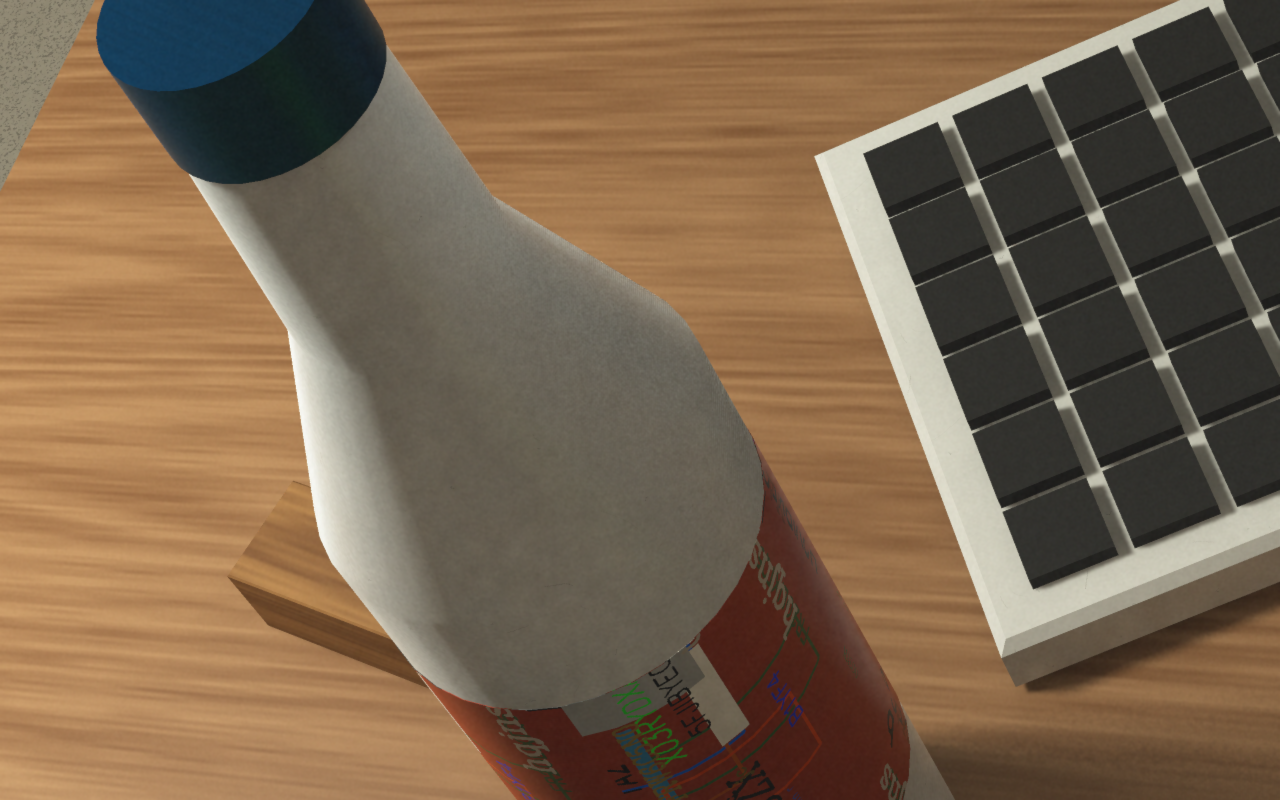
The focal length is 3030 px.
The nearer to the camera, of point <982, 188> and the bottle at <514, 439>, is the bottle at <514, 439>.
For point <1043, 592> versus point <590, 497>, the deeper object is point <1043, 592>.
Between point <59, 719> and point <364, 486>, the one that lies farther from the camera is point <59, 719>.
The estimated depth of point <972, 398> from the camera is 21.9 in.
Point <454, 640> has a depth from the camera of 16.2 in.
